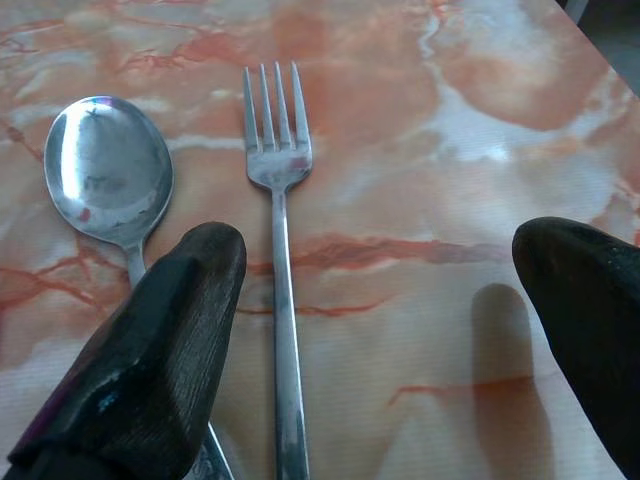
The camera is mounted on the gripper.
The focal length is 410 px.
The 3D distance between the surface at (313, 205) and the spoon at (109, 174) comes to 7cm.
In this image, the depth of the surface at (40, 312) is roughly 12cm.
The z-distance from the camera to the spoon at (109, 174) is 13cm.
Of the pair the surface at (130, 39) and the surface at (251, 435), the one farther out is the surface at (130, 39).
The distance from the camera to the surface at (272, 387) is 10cm.
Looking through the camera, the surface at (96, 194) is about 13cm away.
